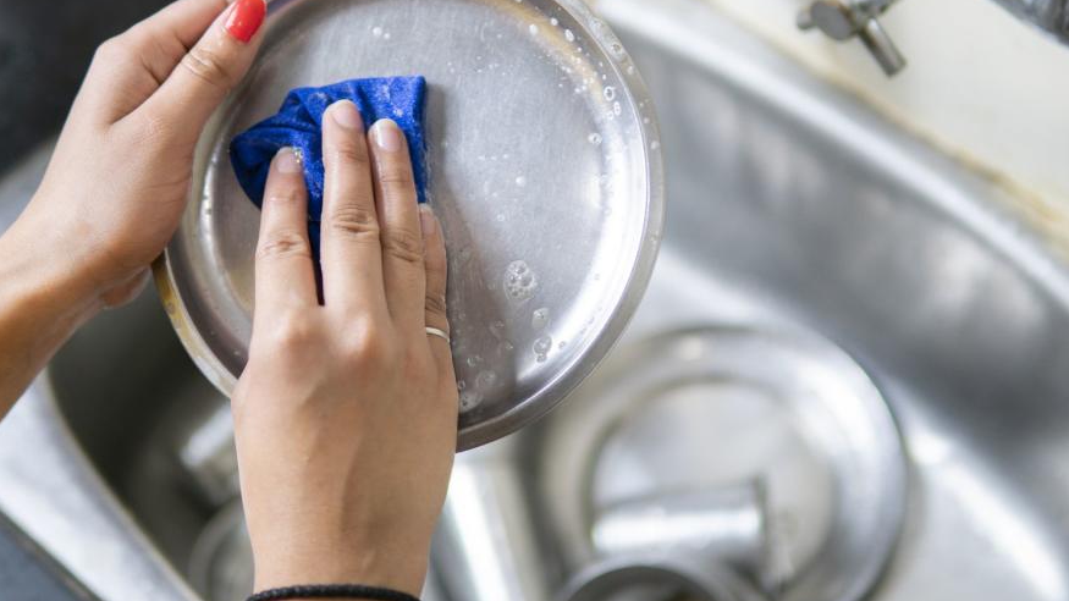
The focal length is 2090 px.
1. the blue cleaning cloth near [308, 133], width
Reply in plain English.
The blue cleaning cloth near [308, 133] is approximately 3.2 in in width.
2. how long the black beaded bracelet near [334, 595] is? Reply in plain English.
Measured end to end, the black beaded bracelet near [334, 595] is approximately 2.3 in.
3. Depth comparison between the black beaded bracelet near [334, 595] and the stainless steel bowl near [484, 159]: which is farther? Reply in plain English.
Seen from the camera, of the black beaded bracelet near [334, 595] and the stainless steel bowl near [484, 159] the further one is the stainless steel bowl.
